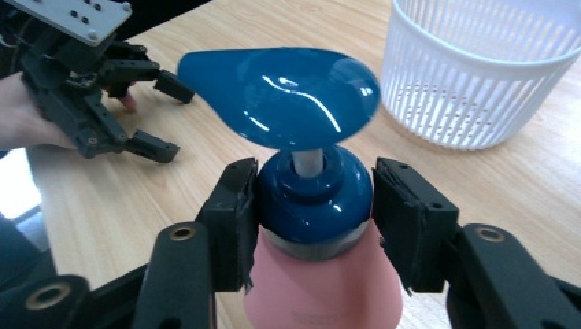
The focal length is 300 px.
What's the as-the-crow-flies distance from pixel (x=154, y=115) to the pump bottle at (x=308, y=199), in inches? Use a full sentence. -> Between pixel (x=154, y=115) and the pump bottle at (x=308, y=199), the distance is 12.0 inches.
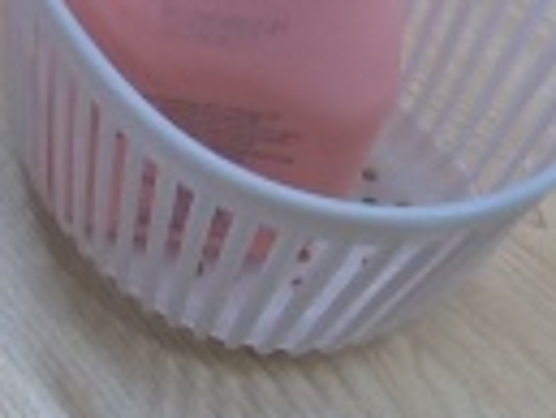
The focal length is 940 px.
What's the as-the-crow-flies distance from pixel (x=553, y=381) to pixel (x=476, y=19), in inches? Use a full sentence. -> Between pixel (x=553, y=381) and pixel (x=476, y=19), the distance is 3.3 inches.
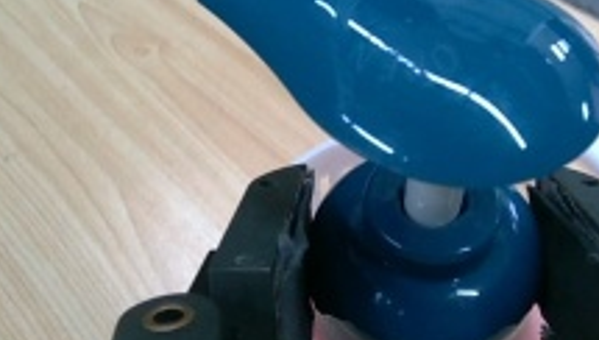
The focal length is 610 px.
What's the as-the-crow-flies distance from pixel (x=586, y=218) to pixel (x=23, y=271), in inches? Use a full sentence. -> Between pixel (x=586, y=218) and pixel (x=23, y=271), the distance is 10.0 inches.
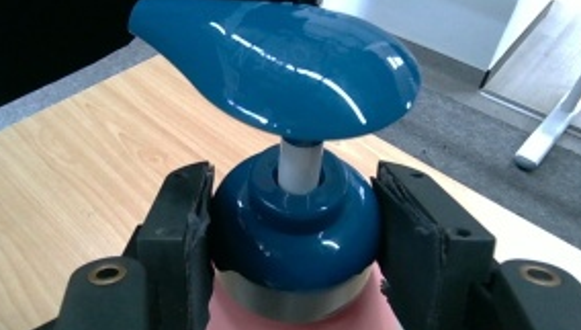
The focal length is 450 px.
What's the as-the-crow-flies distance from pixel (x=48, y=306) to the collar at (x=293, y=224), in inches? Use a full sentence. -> Between pixel (x=48, y=306) and the collar at (x=293, y=224), the distance is 13.9 inches.
